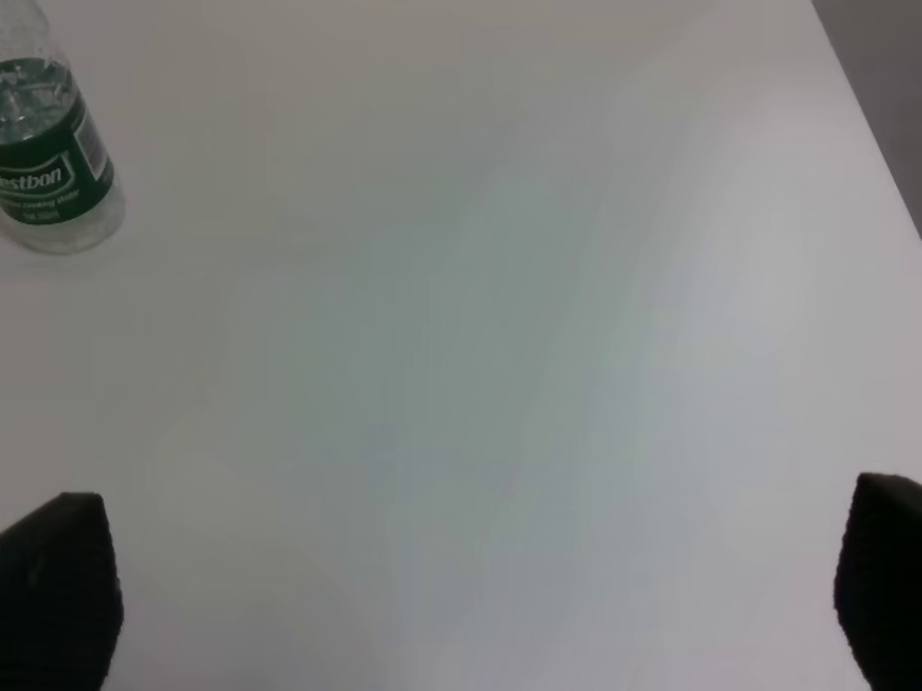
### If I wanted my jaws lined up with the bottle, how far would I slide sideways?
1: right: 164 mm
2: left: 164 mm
2

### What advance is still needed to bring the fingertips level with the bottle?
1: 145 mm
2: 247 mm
2

